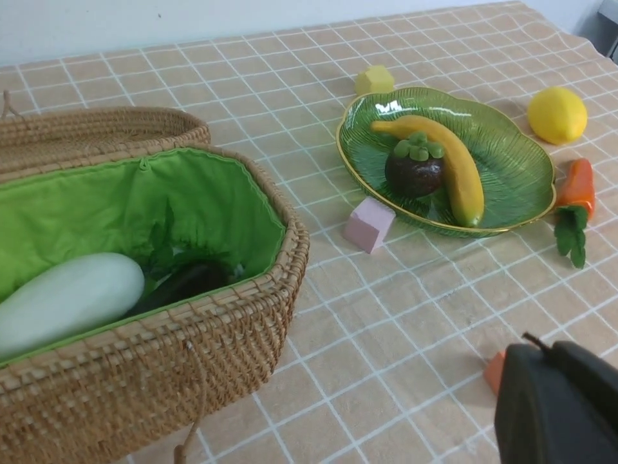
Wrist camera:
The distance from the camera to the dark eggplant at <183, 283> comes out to 439 mm.
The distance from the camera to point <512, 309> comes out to 566 mm.
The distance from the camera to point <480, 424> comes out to 467 mm.
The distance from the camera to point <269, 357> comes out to 415 mm.
